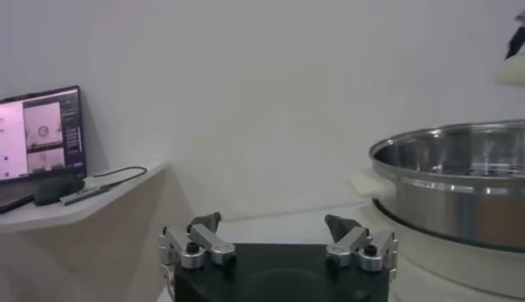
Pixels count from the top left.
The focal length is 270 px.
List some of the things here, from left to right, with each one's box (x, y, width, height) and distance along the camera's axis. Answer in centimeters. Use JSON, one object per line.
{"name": "black laptop", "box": [0, 86, 86, 127], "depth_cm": 76.1}
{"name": "stainless steel steamer pot", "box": [369, 120, 156, 133], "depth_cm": 26.6}

